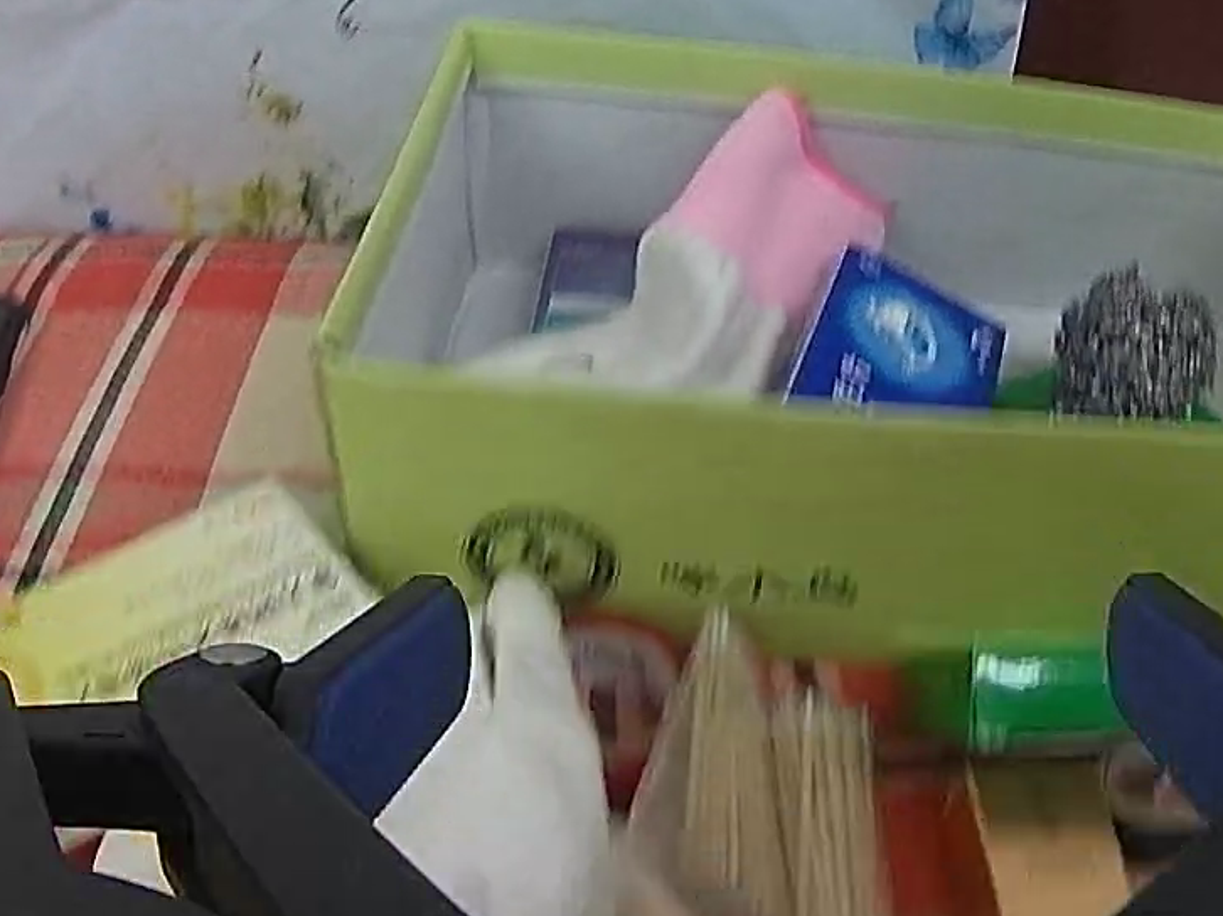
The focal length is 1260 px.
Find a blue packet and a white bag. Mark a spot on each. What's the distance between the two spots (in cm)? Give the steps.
Blue packet: pixel (890, 337), depth: about 35.1 cm
White bag: pixel (511, 766), depth: about 21.3 cm
Offset across the image: about 10.8 cm
Depth offset = 35.1 - 21.3 = 13.8 cm
Distance = sqrt(offset across the image^2 + depth offset^2) = sqrt(10.8^2 + 13.8^2) = 17.5 cm
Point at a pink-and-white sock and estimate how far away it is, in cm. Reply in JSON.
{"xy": [747, 244], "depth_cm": 36.2}
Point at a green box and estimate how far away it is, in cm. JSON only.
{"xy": [890, 514], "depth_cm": 26.9}
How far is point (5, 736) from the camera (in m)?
0.07
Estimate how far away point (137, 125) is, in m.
0.41
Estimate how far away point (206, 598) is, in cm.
25.6
